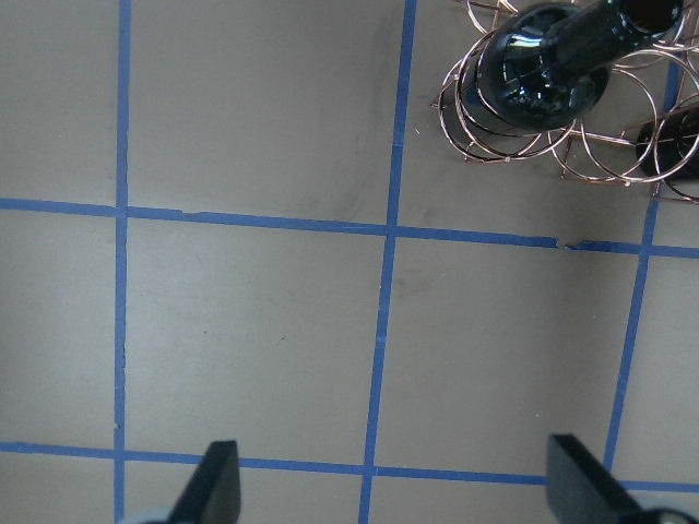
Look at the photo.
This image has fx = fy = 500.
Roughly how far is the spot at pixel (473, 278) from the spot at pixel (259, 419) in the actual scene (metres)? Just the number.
0.247
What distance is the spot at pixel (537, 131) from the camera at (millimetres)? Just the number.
306
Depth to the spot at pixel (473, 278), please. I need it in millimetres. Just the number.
473
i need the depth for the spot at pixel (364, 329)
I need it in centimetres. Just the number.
47.9
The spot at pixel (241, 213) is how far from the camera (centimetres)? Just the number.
45.9
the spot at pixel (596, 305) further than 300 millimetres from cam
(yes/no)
Yes.
